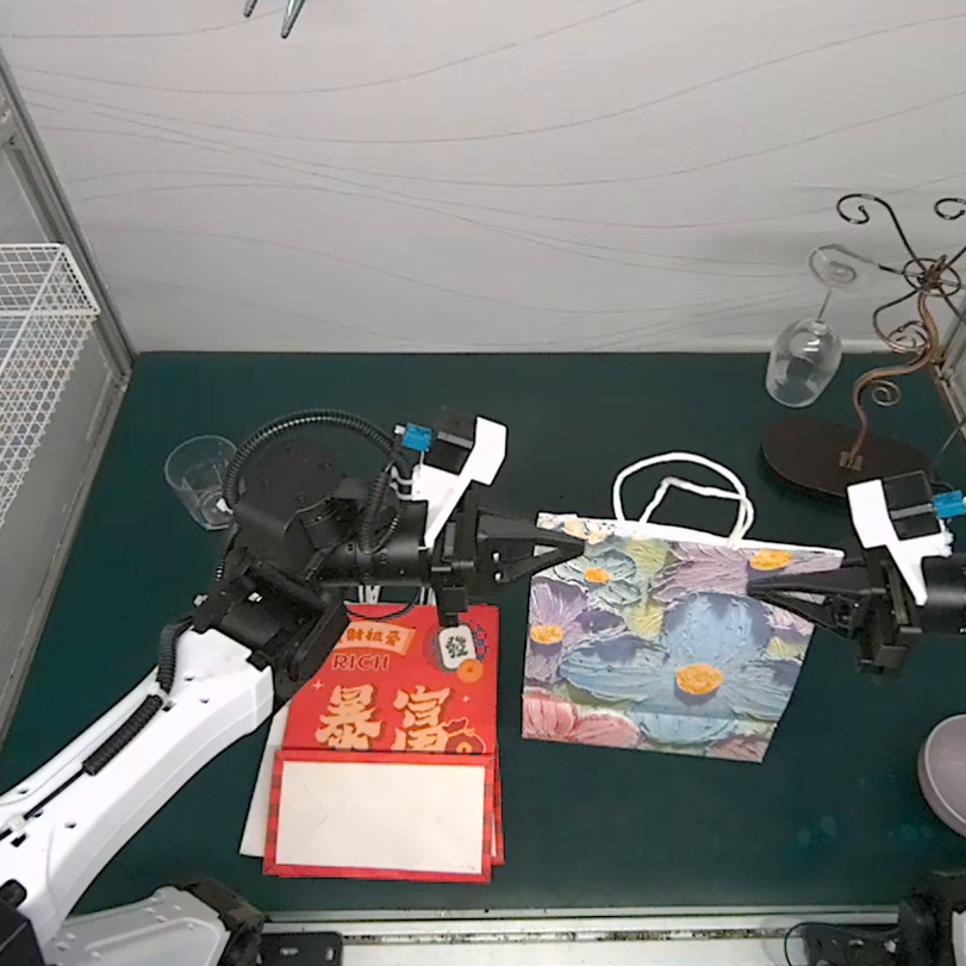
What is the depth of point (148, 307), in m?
1.194
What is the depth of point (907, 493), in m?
0.526
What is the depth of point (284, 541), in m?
0.526
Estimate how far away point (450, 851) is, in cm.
79.7
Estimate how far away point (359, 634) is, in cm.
92.8
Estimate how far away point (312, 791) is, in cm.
81.4
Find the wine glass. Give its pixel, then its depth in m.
(803, 359), 0.966 m
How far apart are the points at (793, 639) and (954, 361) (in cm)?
79.0
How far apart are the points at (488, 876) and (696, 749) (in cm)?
22.7
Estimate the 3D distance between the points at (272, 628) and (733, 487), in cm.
30.3
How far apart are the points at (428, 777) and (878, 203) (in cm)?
74.2
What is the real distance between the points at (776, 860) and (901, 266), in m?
0.590
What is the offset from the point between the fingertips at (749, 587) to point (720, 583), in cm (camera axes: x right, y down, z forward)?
-2.2, -0.4, -0.2
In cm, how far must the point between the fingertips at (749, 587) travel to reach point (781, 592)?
2.3
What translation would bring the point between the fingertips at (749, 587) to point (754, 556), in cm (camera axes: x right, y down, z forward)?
-0.5, -2.6, -3.0
